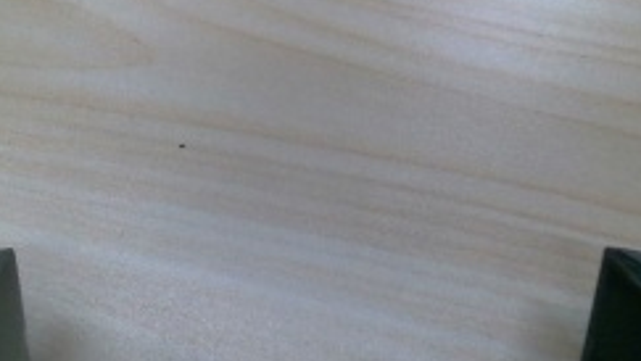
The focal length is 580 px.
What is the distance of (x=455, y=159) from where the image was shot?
0.12 meters

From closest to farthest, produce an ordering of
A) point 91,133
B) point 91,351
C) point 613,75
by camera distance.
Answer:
1. point 91,351
2. point 91,133
3. point 613,75

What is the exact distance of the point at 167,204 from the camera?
108mm

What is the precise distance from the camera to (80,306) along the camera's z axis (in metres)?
0.10

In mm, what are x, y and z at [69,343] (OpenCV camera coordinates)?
(-43, 28, 92)

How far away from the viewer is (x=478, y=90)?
13.1 centimetres

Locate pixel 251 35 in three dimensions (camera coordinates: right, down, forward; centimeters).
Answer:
(-1.6, -3.3, 13.3)

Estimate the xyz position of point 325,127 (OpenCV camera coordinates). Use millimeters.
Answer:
(1, -11, 122)

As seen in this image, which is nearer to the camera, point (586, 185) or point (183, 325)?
point (183, 325)

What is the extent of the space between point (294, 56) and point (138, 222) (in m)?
0.05

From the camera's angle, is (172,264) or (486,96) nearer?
(172,264)

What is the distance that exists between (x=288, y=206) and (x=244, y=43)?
4.3 cm

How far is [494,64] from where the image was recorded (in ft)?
0.44

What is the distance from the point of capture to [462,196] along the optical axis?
0.381ft

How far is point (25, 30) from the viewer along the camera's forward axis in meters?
0.13

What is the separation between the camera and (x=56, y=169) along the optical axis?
0.11 metres

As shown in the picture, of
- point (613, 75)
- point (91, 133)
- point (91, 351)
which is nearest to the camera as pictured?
point (91, 351)

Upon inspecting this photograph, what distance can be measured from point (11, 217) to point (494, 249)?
9.2cm

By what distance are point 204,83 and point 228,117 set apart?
0.01 meters

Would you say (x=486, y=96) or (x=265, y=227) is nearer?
(x=265, y=227)

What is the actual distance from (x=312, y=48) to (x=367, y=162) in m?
0.03

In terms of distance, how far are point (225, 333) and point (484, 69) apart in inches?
3.23

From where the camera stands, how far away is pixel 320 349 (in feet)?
0.32
